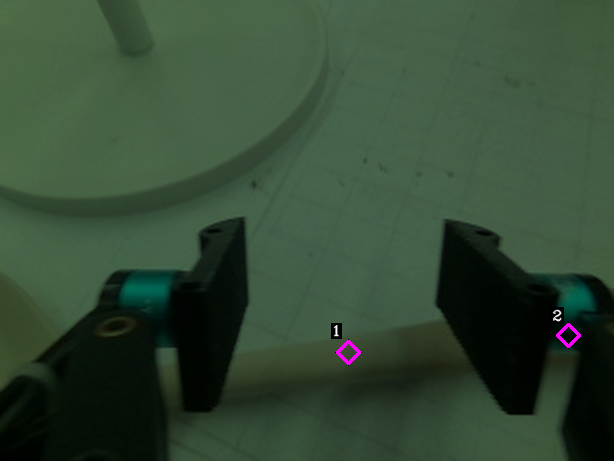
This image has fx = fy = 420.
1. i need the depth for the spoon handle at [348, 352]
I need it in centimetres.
13.8 centimeters
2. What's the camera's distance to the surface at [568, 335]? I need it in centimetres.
7.3 centimeters
